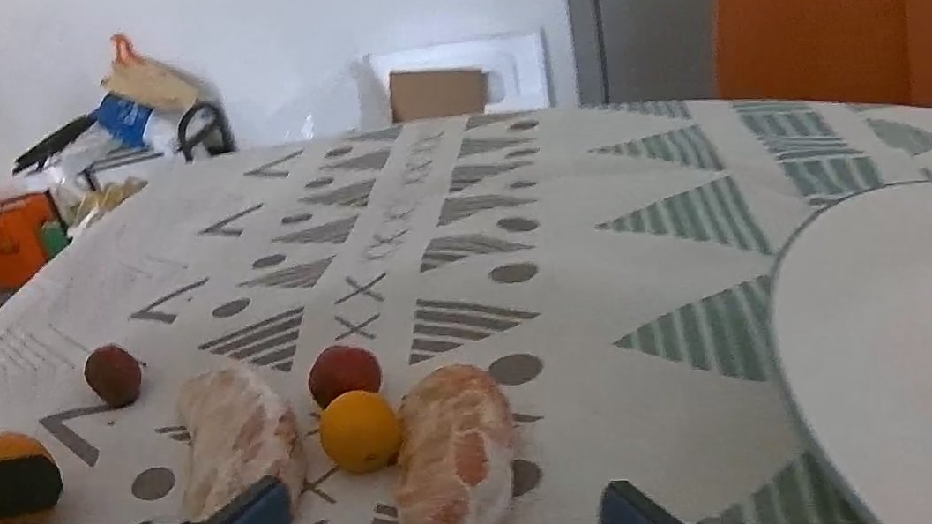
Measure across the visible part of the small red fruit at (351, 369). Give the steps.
Physical size ≈ 2.5 cm
Opposite edges: (308, 382), (377, 362)
Size in pixels = √((377 − 308)² + (382 − 362)²) = 72 px
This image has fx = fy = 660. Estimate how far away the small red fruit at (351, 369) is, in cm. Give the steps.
Depth = focal length × physical size / size in pixels = 660 × 2.5 / 72 = 22.9 cm
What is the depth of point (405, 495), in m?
0.18
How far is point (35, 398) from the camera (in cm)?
27.0
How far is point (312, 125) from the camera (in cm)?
155.5
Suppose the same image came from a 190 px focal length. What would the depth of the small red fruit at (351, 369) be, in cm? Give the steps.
Depth = focal length × physical size / size in pixels = 190 × 2.5 / 72 = 6.6 cm
